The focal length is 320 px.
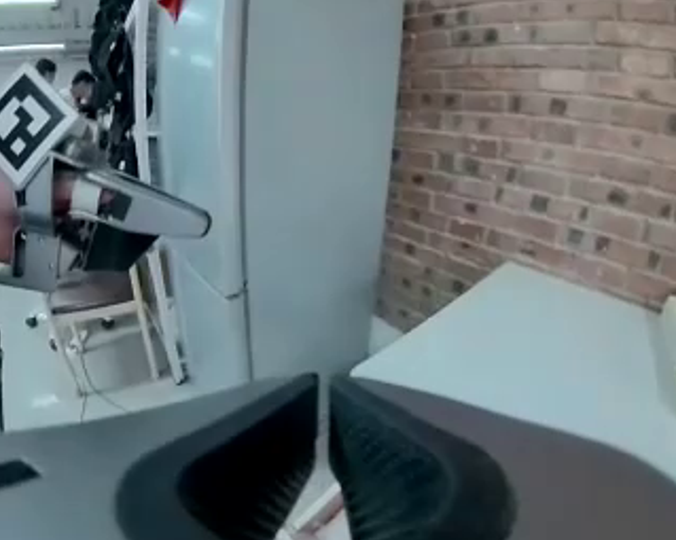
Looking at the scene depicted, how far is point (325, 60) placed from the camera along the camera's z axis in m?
0.618

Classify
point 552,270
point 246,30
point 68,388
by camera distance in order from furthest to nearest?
point 68,388
point 552,270
point 246,30

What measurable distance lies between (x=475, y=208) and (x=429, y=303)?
0.357 metres

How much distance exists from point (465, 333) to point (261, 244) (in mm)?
456

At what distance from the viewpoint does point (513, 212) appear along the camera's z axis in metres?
0.760

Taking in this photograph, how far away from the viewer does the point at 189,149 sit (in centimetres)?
66.2

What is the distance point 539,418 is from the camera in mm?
360

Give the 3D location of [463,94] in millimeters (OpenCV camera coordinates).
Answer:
(349, -471, 753)

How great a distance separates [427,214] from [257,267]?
54.3 centimetres

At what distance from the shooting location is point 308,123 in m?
0.659

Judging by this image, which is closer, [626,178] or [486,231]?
[626,178]

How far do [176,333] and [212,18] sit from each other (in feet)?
3.727

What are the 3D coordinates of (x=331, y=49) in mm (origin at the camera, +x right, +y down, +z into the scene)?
(-12, -500, 618)

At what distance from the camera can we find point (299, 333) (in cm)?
91.5

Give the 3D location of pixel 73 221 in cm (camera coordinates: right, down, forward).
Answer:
(-20.3, -3.0, 19.9)

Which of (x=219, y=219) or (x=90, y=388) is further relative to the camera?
(x=90, y=388)

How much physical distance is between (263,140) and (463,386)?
0.562 m

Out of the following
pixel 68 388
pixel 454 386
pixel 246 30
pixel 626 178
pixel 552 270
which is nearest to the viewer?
pixel 454 386

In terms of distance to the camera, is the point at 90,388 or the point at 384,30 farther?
the point at 90,388

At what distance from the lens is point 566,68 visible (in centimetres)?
54.9

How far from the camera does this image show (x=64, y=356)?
1.012 meters

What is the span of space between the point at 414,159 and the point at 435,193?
127mm

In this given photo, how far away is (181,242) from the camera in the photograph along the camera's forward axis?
868 millimetres
